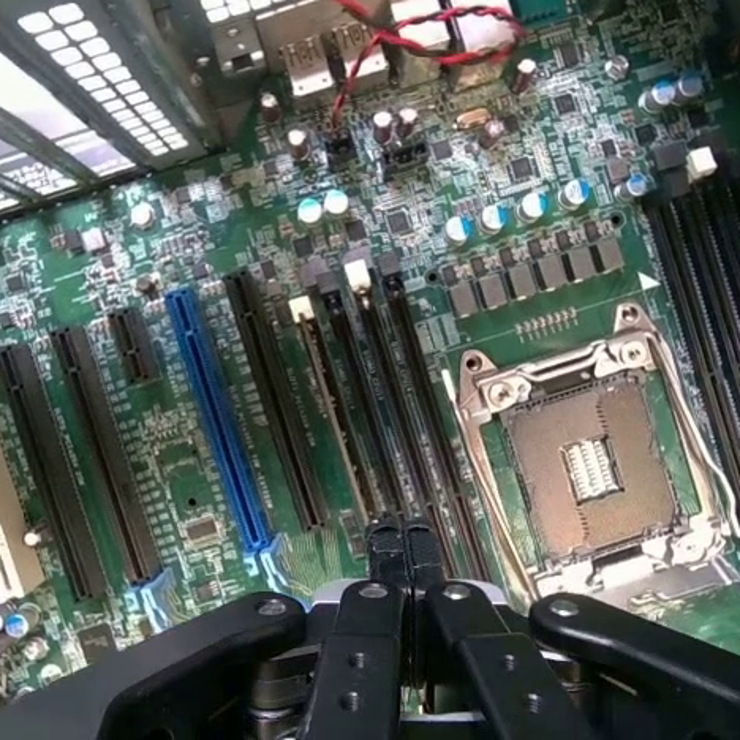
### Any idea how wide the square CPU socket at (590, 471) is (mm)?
48mm

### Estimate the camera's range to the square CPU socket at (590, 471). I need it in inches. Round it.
8in

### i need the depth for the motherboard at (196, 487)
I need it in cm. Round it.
22cm

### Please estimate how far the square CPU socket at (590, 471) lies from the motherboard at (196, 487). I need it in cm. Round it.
14cm

